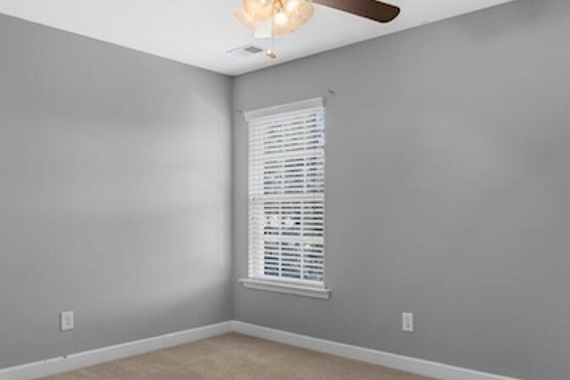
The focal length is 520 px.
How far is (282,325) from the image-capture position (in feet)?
15.2

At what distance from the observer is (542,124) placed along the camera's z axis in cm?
317

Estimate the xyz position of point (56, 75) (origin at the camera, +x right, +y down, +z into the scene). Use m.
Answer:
(-1.67, -0.83, 3.97)

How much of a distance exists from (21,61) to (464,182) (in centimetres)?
319

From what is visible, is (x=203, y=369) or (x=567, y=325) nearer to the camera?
(x=567, y=325)

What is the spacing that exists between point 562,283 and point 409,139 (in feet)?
4.73

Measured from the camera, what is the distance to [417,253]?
12.3 ft

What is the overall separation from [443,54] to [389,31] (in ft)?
1.59

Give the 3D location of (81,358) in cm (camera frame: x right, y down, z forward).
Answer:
(-153, 128, 396)

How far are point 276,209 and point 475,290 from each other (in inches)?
78.6

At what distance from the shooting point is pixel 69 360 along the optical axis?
3.89 m

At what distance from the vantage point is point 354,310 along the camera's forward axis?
13.4ft

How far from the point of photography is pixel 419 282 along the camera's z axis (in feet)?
12.2

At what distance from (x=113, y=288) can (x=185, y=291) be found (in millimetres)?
687

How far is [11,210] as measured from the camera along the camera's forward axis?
3703 mm

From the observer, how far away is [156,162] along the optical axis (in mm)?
4550

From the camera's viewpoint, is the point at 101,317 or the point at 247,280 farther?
the point at 247,280

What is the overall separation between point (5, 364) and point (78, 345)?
51 cm

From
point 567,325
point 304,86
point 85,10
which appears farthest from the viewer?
point 304,86

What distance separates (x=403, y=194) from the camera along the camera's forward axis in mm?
3844

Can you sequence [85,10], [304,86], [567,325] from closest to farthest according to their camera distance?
[567,325] < [85,10] < [304,86]

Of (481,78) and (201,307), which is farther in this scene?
(201,307)

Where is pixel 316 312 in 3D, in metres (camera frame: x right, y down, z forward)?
(0.27, 1.05, 4.37)
